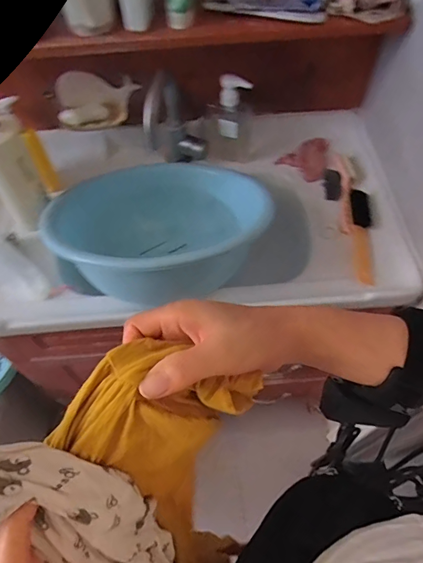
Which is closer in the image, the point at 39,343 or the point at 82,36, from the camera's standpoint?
the point at 82,36

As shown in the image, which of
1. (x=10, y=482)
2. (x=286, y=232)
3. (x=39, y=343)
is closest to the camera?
(x=10, y=482)

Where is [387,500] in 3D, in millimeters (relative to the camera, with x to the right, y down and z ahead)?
(180, 224, 416)

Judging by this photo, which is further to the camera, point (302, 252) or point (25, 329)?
point (302, 252)

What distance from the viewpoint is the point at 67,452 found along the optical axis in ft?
0.886

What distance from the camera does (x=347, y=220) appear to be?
785 mm

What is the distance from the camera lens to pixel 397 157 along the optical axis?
0.783 m

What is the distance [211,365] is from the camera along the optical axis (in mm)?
257

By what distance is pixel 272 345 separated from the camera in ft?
0.908

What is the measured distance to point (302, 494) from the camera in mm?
422

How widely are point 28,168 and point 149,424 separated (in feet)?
1.925

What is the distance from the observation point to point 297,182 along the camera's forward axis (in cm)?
86.7

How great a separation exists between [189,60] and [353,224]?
459 mm

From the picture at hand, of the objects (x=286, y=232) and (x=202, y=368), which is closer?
(x=202, y=368)

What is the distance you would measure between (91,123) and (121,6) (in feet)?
0.721

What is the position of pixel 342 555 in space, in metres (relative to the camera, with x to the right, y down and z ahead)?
(0.117, 0.246, 0.364)

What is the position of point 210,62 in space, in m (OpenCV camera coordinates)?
(-0.003, -0.433, 0.801)

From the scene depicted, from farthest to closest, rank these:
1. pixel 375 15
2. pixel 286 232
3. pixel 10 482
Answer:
1. pixel 286 232
2. pixel 375 15
3. pixel 10 482

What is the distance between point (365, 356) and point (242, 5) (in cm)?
64.1

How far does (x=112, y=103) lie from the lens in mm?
825

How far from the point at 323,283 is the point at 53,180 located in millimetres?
588

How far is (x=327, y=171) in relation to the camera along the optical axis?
858mm

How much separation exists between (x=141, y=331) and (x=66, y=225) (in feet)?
1.771
